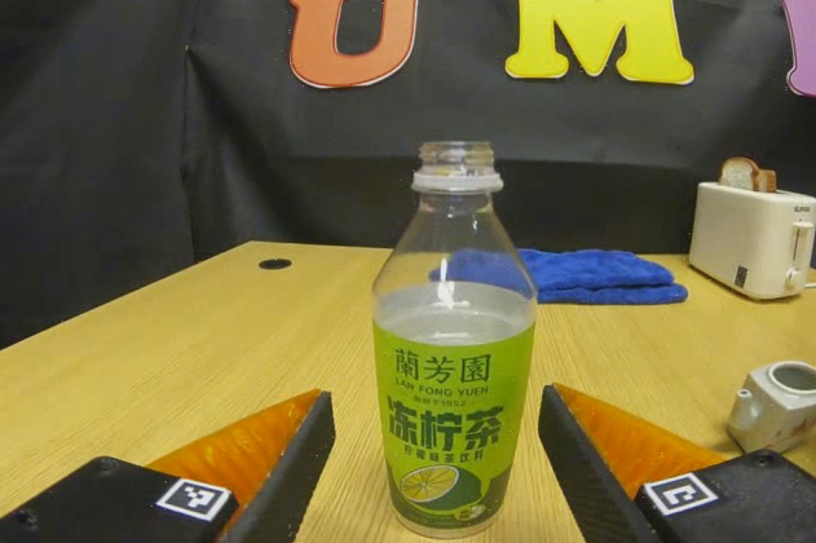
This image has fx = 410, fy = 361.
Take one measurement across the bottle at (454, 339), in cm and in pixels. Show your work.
True span ≈ 5.5 cm
Opposite edges: (374, 339), (533, 339)
Span in the image = 533 - 374 = 159 px
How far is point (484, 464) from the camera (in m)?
0.140
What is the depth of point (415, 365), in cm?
13.0
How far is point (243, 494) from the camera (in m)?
0.077
